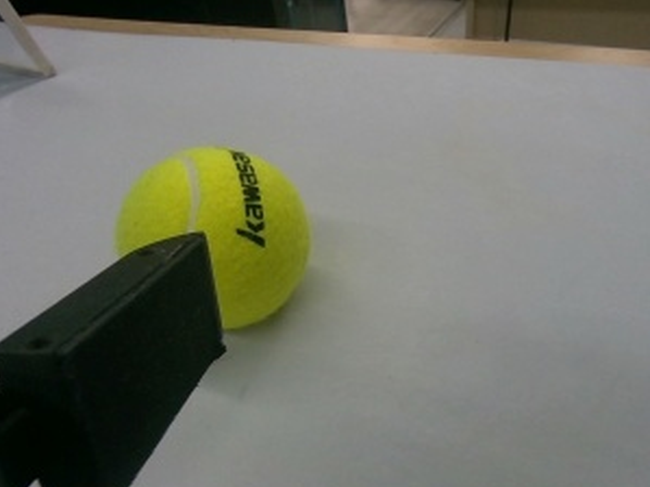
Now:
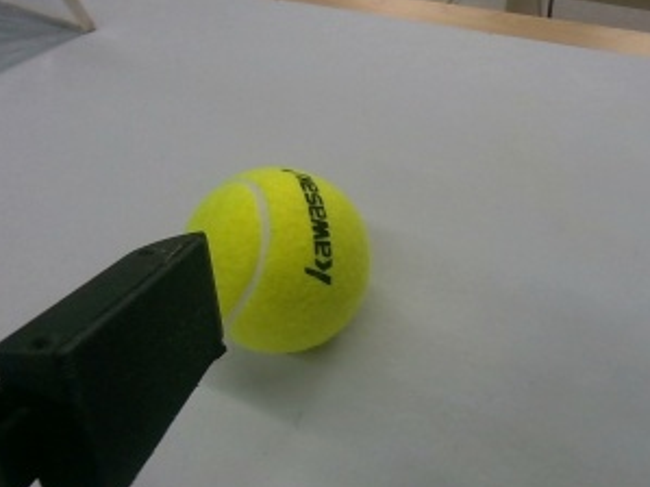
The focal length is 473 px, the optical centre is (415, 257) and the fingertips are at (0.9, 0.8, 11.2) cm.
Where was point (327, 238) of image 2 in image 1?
[258, 201]
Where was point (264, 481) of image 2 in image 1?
[206, 452]
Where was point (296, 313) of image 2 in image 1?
[230, 275]
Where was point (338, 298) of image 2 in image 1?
[273, 261]
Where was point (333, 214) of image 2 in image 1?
[265, 181]
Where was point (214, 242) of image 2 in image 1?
[145, 209]
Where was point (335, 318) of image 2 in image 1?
[273, 284]
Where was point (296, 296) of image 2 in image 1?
[229, 257]
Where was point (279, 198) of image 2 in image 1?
[209, 166]
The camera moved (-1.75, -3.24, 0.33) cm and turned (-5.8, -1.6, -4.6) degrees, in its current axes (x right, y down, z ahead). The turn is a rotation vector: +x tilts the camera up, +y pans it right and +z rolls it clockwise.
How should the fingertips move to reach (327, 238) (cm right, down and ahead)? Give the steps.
Same point in image 1: (258, 201)
Lens distortion: small
Without the rotation = (258, 201) rotated by (5.8, 1.6, 4.6) degrees = (277, 140)
Disparity in y = 140 - 238 = -98 px
Pixels from centre = 140 - 257 = -117 px
Depth = (focal length * move down - pixels from centre * move ahead) / disparity = (473 * (-3.24) - (-117) * 0.33) / (-98) = (-1532.52 - (-38.61)) / (-98) = -1493.91 / (-98) = 15.2 cm
Right of the camera = (x - centre x) * depth / focal length = (327 - 415) * 15.2 / 473 = -2.8 cm
Down from the camera = (y - centre y) * depth / focal length = (238 - 257) * 15.2 / 473 = -0.6 cm
Offset = (right, down, depth) - fingertips = (-2.8, -0.6, 15.2) - (0.9, 0.8, 11.2) = (-3.7, -1.4, 4.0) cm
Would the fingertips close on that exact spot? no
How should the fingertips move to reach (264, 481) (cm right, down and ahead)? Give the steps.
Same point in image 1: (206, 452)
Lens distortion: small
Without the rotation = (206, 452) rotated by (5.8, 1.6, 4.6) degrees = (216, 380)
Disparity in y = 380 - 481 = -101 px
Pixels from centre = 380 - 257 = 123 px
Depth = (focal length * move down - pixels from centre * move ahead) / disparity = (473 * (-3.24) - 123 * 0.33) / (-101) = (-1532.52 - 40.59) / (-101) = -1573.11 / (-101) = 15.6 cm
Right of the camera = (x - centre x) * depth / focal length = (264 - 415) * 15.6 / 473 = -5.0 cm
Down from the camera = (y - centre y) * depth / focal length = (481 - 257) * 15.6 / 473 = 7.4 cm
Offset = (right, down, depth) - fingertips = (-5.0, 7.4, 15.6) - (0.9, 0.8, 11.2) = (-5.9, 6.6, 4.4) cm
Would the fingertips close on that exact spot? no
